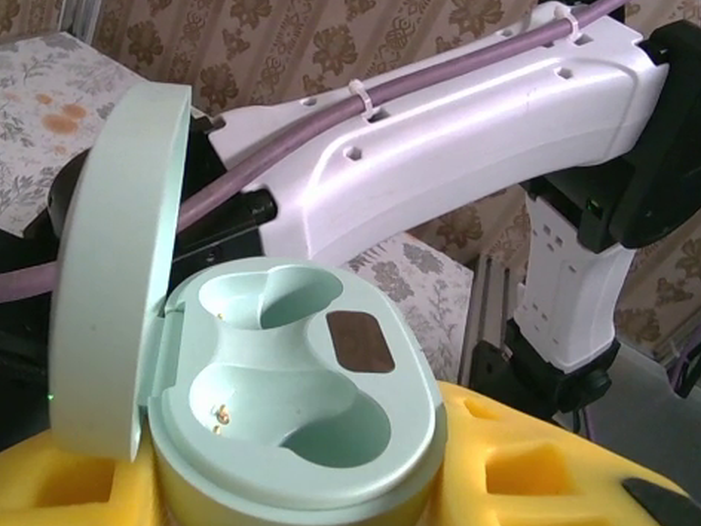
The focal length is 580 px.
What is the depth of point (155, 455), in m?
0.070
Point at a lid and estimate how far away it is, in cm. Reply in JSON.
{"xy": [116, 254], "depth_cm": 5.9}
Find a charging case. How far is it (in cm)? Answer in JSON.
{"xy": [276, 376], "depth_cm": 8.0}
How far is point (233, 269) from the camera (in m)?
0.103
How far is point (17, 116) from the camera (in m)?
0.658
